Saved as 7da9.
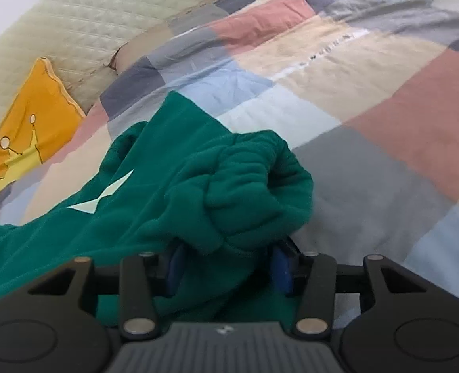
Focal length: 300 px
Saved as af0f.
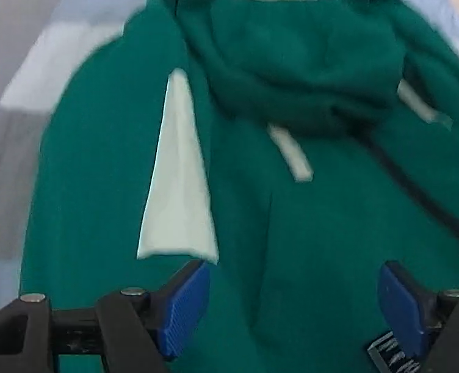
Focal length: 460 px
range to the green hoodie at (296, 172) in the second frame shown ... 38.8 cm
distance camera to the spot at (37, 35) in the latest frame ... 56.7 cm
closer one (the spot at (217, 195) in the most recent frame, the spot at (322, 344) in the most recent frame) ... the spot at (322, 344) in the most recent frame
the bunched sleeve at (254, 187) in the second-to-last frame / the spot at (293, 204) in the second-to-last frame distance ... 2.8 cm
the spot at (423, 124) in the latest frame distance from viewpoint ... 41.6 cm
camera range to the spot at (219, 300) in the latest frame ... 30.3 cm
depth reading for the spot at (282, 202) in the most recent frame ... 36.7 cm
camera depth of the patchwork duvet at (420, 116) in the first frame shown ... 25.4 cm
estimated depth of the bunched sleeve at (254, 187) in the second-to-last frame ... 12.0 cm
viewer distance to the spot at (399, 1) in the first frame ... 48.5 cm
